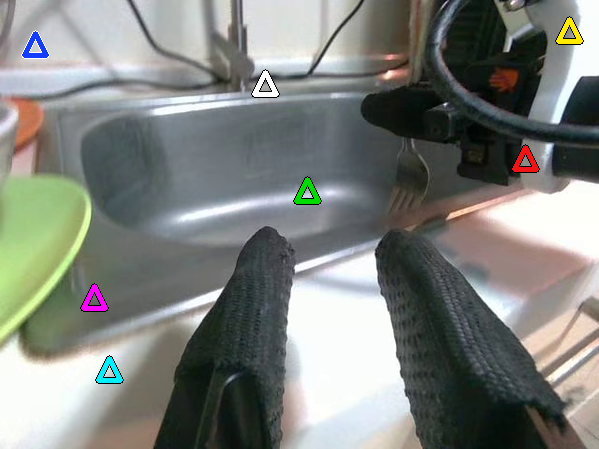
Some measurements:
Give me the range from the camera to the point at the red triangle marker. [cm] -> 16.4cm
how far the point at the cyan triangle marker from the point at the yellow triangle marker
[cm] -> 21.5cm
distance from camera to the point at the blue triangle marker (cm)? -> 47.9cm
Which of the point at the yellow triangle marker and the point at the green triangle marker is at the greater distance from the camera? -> the point at the green triangle marker
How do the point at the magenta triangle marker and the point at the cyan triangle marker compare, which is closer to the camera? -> the point at the cyan triangle marker
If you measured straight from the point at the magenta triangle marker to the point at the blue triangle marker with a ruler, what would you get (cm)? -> 48.0cm
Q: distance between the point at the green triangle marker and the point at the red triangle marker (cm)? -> 50.2cm
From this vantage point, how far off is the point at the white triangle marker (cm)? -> 61.9cm
